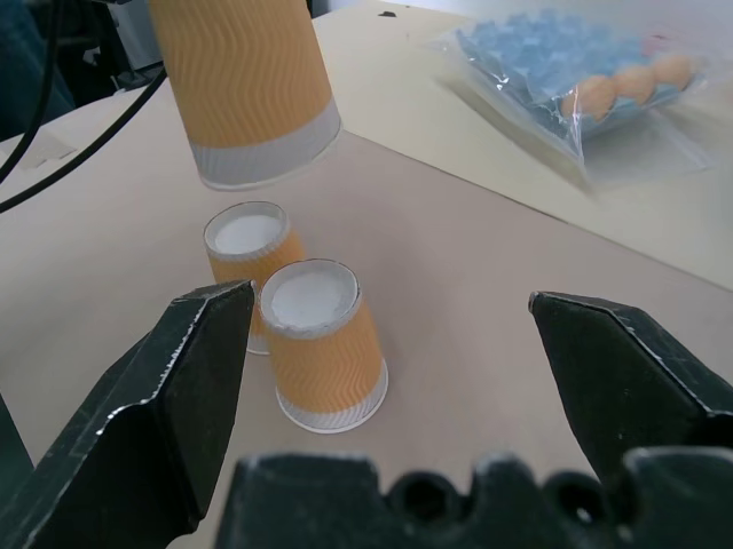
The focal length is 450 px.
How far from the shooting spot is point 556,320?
0.300 ft

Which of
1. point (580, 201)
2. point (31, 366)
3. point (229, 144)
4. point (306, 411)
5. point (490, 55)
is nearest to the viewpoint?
point (229, 144)

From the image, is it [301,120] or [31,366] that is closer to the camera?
[301,120]

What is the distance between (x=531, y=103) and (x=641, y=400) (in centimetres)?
41.4

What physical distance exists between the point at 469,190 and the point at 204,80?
284 mm

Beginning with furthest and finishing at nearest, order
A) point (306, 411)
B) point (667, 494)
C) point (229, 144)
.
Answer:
1. point (306, 411)
2. point (229, 144)
3. point (667, 494)

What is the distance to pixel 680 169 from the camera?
0.402 meters

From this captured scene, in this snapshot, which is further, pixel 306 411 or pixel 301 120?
pixel 306 411

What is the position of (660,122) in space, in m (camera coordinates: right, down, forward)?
(0.307, -0.154, 0.458)

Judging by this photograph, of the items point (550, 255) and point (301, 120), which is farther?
point (550, 255)

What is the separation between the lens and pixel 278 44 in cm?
17.6

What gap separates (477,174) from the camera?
42.8 cm

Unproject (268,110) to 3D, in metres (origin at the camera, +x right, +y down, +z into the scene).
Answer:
(-0.038, -0.067, 0.186)

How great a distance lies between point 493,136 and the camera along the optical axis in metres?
0.473

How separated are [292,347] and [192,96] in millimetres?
118

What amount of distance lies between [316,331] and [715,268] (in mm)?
295

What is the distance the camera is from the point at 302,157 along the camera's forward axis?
20.0 cm

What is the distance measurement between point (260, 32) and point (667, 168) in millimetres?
393

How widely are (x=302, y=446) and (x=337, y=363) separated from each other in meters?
0.064

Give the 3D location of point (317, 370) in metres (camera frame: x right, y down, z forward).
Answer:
(-0.021, 0.048, 0.223)

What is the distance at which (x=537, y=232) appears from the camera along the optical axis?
0.363 metres

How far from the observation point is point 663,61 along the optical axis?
41.6cm

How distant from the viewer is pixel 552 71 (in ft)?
1.429
